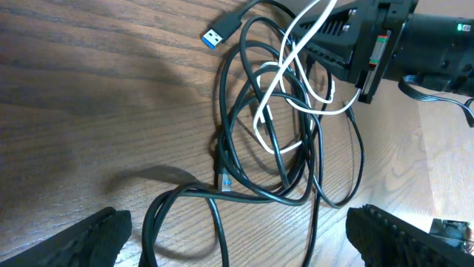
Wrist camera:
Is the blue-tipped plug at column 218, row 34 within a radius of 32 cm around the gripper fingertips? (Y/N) Y
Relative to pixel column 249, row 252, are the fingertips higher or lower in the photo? higher
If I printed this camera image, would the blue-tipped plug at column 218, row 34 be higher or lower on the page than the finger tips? higher
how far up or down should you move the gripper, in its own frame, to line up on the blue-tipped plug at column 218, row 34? up: 5.9 cm
